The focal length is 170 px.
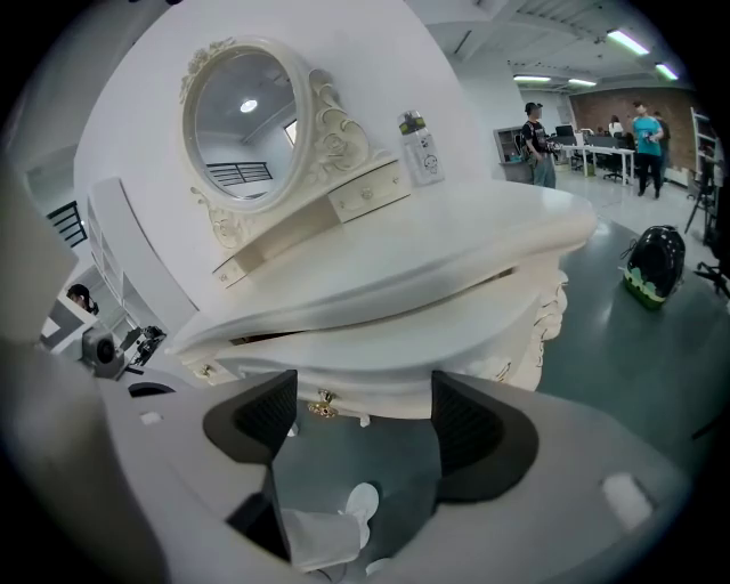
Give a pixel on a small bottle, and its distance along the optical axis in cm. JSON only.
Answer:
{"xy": [419, 149], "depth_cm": 31.7}

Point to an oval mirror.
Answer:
(246, 124)

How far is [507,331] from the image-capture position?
7.8 cm

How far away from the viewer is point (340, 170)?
40.6 centimetres

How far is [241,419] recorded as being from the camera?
4.1cm

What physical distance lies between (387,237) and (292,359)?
0.141m

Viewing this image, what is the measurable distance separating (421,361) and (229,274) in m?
0.660

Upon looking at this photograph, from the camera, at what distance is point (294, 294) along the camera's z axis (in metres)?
0.162

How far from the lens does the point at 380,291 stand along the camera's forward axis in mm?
111

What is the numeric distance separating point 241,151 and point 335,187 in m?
7.003

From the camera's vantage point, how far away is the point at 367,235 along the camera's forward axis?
0.194m

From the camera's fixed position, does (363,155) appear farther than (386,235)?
Yes

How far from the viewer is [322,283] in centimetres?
15.4

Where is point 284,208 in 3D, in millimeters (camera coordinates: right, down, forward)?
(-240, -250, 475)

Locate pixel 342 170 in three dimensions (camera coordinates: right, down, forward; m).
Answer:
(-0.053, -0.318, 0.405)

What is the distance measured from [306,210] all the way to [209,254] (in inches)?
22.02

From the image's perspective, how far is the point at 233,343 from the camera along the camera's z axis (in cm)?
24.3

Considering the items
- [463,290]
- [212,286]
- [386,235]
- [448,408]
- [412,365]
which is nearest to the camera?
[448,408]

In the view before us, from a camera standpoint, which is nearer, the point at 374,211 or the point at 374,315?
the point at 374,315
